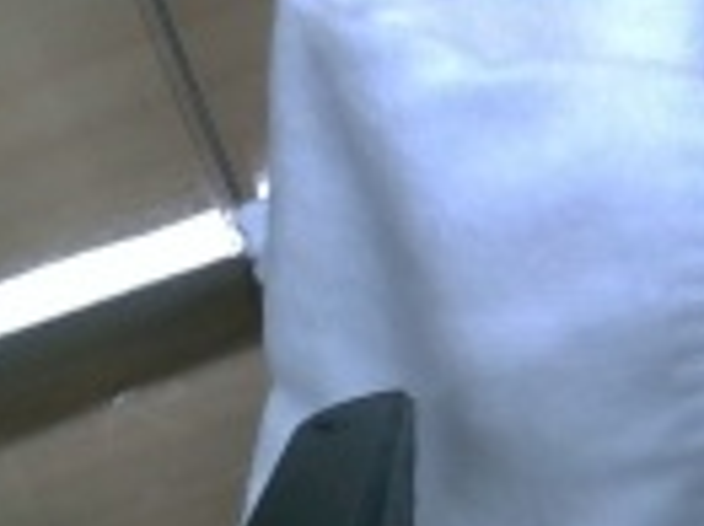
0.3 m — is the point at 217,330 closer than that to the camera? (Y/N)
Y
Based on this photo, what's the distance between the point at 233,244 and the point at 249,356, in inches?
0.8
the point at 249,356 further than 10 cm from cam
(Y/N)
Y
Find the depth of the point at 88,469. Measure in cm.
19.9
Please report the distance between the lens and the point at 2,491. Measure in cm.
19.8
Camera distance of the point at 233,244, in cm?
20.7
